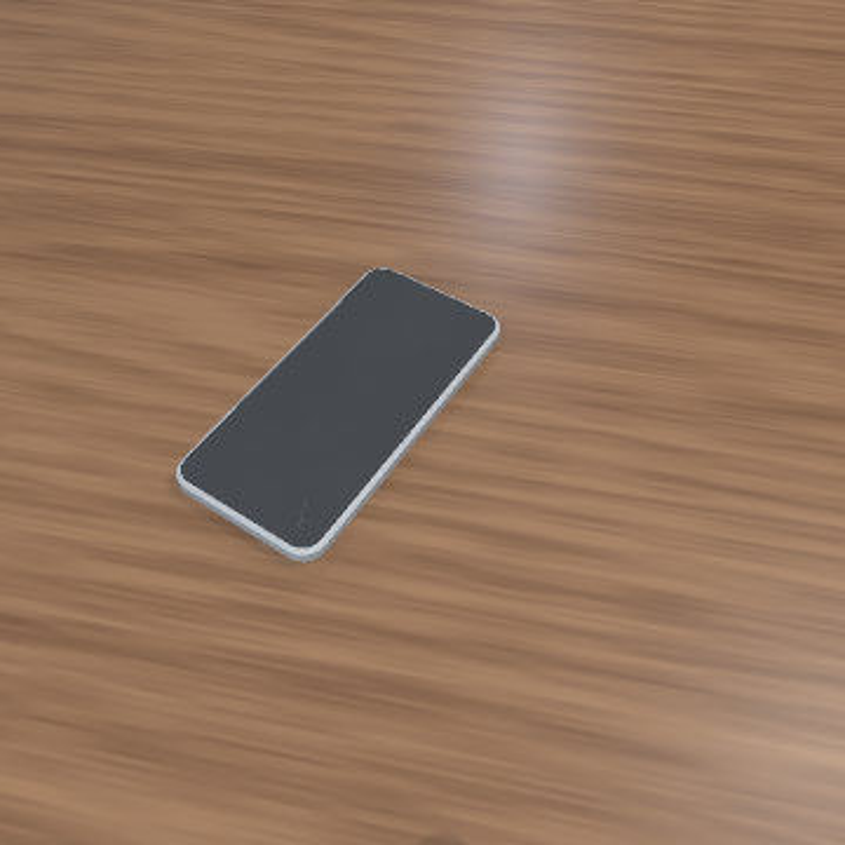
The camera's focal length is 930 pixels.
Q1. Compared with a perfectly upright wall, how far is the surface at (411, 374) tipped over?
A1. roughly 90°

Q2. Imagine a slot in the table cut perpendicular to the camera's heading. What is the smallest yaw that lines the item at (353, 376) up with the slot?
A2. roughly 57°

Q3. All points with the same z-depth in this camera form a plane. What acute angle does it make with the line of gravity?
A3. roughly 52°

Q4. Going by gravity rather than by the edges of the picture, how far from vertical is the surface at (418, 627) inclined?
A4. roughly 90°

